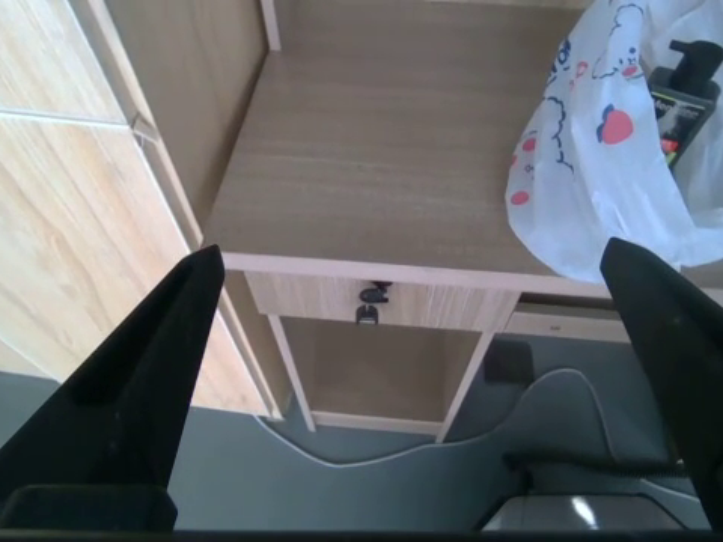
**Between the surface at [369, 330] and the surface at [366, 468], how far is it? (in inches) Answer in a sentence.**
Measured point to point, the surface at [366, 468] and the surface at [369, 330] are 11.4 in apart.

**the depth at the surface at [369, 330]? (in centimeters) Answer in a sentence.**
The camera sees the surface at [369, 330] at a depth of 109.6 cm.

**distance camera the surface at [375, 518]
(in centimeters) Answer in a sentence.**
Relative to the camera, the surface at [375, 518] sits at a depth of 100.2 cm.

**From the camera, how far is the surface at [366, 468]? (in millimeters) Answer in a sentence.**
From the viewpoint of this photo, the surface at [366, 468] is 1051 mm away.

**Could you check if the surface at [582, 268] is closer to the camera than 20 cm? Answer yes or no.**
No

